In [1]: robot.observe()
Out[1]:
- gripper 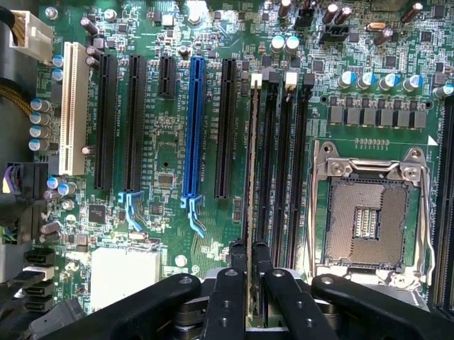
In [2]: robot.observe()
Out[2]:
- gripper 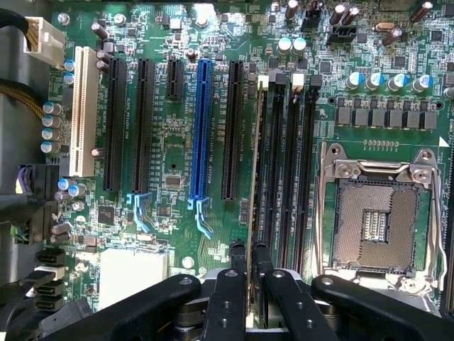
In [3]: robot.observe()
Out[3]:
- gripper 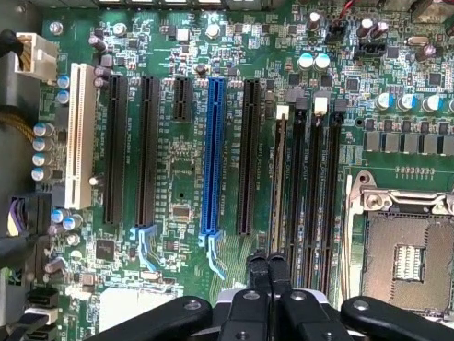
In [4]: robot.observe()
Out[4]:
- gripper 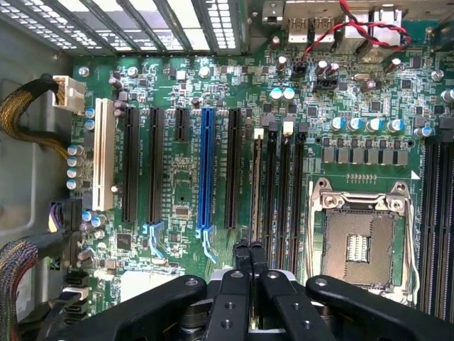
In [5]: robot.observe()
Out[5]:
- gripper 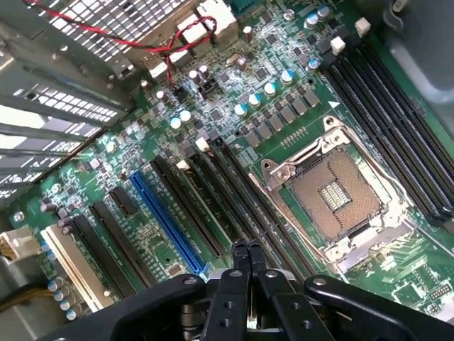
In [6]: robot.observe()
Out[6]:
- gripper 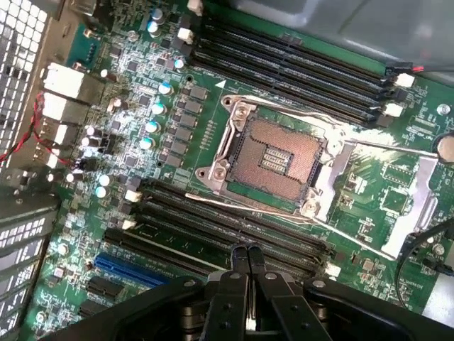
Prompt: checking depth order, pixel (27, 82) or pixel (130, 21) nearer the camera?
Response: pixel (27, 82)

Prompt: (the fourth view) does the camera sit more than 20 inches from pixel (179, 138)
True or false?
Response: false

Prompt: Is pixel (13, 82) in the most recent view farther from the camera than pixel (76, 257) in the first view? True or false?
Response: false

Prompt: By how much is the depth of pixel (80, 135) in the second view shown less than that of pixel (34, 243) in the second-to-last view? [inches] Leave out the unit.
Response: 1.7

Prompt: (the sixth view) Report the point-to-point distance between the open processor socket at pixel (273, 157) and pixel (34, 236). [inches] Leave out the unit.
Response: 7.1

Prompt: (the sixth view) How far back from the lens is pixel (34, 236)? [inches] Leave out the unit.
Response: 7.8

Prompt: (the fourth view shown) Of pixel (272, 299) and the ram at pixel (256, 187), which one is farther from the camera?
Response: ram at pixel (256, 187)

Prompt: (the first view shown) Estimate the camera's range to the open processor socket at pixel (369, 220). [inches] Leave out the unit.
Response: 7.1

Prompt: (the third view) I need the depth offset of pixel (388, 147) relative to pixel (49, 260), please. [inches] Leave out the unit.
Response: -1.3

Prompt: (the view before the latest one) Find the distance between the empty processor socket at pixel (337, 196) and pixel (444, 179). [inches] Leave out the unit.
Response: 2.9

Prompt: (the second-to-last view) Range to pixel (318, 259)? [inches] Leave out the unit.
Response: 8.2

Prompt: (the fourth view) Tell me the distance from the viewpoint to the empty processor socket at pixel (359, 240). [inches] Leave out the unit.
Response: 8.2

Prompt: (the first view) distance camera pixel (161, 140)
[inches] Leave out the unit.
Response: 7.5

